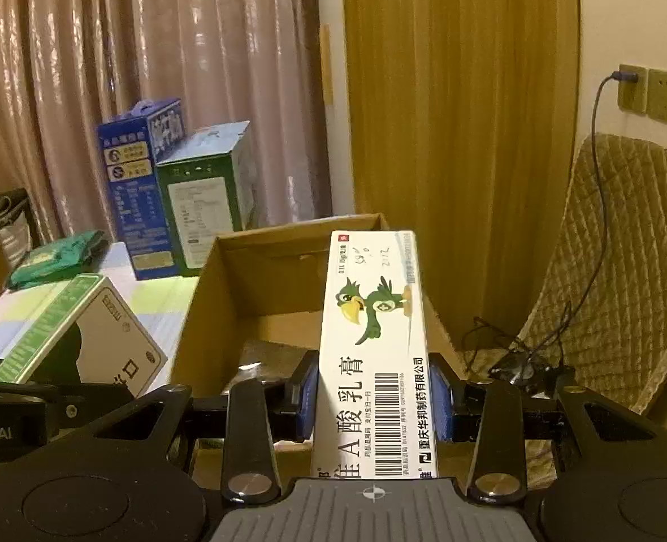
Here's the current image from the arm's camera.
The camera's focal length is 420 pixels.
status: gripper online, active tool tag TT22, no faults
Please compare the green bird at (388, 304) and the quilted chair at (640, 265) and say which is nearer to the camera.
The green bird.
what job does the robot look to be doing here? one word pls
Packing
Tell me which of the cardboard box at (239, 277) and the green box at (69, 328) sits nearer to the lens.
The green box.
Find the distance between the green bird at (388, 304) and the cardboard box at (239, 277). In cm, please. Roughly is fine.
~42 cm.
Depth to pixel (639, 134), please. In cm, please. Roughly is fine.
~60 cm.
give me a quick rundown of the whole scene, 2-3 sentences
A black gripper is in front of an open brown cardboard box, with a white carton printed with Chinese text and a cartoon bird between its jaws. On the left, blue and green boxes and a green packet sit on a pastel checked cloth in front of a shiny curtain. On the right there's a wood panel, a quilted chair and a cable plugged into a wall outlet.
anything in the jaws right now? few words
a slim white medicine carton
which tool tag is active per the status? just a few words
tool tag TT22
